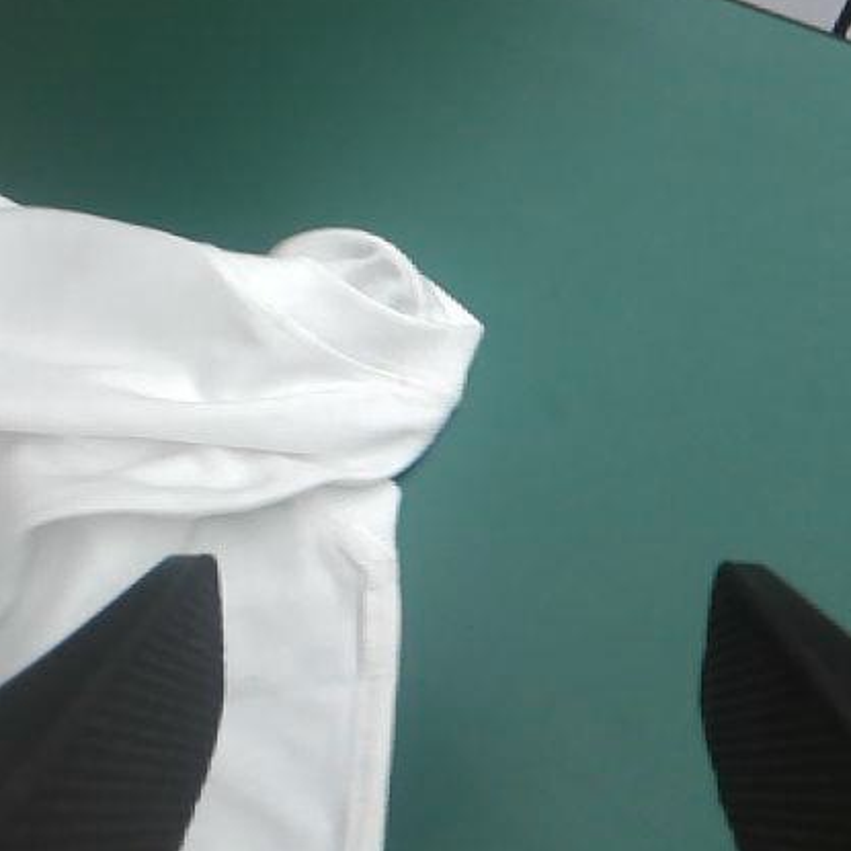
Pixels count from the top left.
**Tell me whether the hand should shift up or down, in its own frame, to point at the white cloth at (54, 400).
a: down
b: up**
a: down

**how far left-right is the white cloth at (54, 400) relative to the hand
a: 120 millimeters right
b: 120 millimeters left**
b: 120 millimeters left

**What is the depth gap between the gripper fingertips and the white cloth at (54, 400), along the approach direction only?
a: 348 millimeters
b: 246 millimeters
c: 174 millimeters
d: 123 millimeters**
c: 174 millimeters

